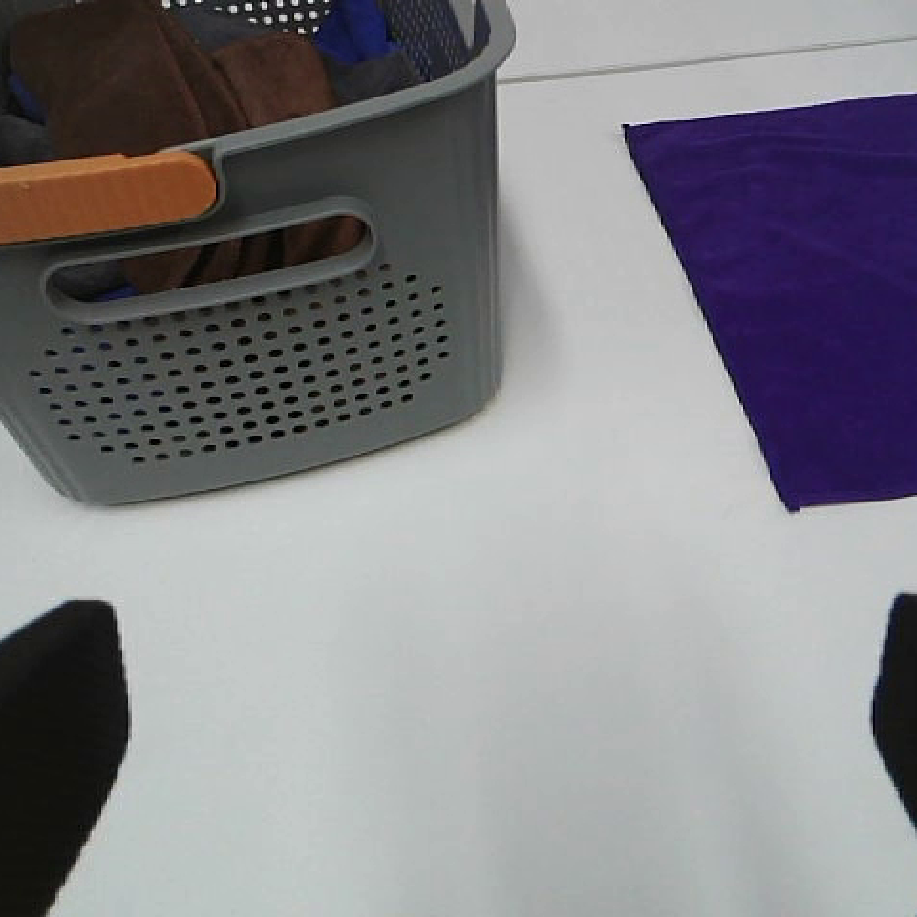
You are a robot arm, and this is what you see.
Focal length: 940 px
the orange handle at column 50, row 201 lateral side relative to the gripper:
Left.
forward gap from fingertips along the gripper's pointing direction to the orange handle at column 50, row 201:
21cm.
